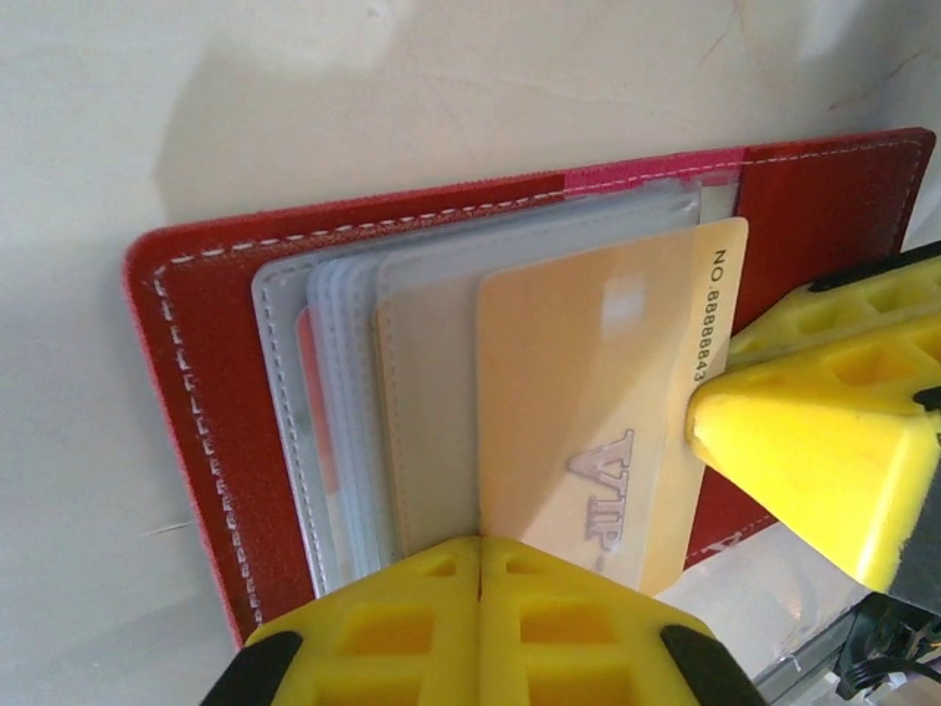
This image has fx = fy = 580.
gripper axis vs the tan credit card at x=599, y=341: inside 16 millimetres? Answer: No.
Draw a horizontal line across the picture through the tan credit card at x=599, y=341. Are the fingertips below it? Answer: Yes.
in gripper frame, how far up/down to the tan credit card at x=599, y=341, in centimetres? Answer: Up 3.5 centimetres.
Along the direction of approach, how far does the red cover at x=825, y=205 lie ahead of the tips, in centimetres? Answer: Around 5.3 centimetres.
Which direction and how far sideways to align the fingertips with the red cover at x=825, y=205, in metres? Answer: Right 0.073 metres.
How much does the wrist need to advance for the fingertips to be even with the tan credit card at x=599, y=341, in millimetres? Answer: Around 12 millimetres.
